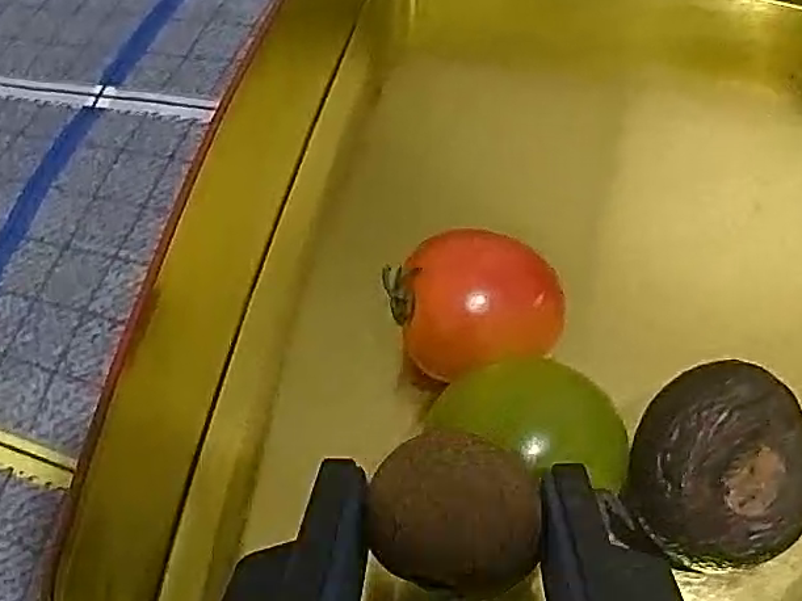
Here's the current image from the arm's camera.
Operator: Which direction, right or left, should a viewer glance to move from the dark wrinkled fruit near column 725, row 466 over to the small brown round fruit near column 453, row 509 in this picture?
Robot: Left
Operator: If the wrist camera were rolled a full turn about its viewing axis before the shot, which side of the red tomato near column 486, row 302 would the dark wrinkled fruit near column 725, row 466 appear on, left or right?
Robot: Right
